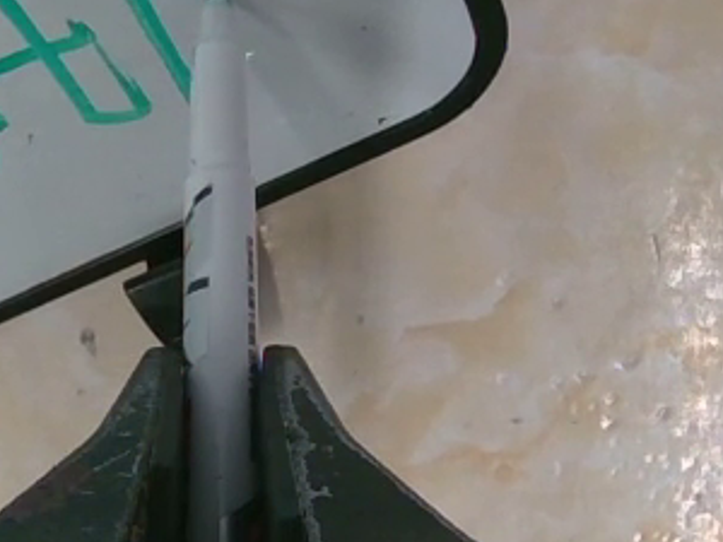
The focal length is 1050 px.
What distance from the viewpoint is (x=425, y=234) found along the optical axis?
0.219 meters

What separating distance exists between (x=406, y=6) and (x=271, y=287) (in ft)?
0.241

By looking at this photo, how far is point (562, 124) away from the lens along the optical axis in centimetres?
21.3

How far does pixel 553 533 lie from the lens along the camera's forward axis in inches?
8.82

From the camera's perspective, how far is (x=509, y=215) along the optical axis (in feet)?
0.710

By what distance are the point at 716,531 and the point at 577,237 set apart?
66mm

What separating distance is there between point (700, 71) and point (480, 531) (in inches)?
4.09

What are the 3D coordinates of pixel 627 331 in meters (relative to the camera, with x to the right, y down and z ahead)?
(0.053, 0.012, 0.217)

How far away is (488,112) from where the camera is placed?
0.214m

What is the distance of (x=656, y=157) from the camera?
21.2cm

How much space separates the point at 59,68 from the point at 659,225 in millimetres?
121

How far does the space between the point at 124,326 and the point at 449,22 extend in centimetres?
9.9

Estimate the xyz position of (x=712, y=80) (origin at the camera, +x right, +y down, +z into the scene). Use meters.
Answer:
(0.068, -0.037, 0.209)

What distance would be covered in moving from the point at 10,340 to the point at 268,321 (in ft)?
0.196

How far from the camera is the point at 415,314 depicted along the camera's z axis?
221 millimetres

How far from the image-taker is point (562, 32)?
211mm

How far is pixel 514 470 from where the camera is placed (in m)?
0.223

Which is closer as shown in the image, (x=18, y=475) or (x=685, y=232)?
(x=685, y=232)

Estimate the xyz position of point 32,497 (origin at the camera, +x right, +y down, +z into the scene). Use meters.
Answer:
(-0.027, 0.019, 0.084)

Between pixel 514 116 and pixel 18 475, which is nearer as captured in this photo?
pixel 514 116
